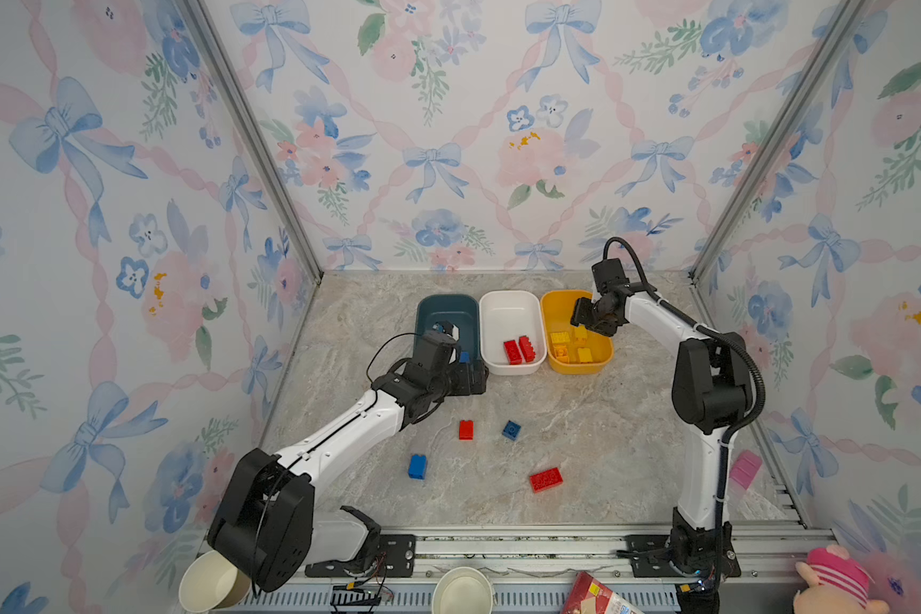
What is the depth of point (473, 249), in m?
1.204
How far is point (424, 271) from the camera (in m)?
1.253
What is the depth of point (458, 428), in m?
0.910
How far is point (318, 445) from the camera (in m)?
0.477
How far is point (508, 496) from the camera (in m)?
0.828
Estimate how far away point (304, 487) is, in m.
0.425
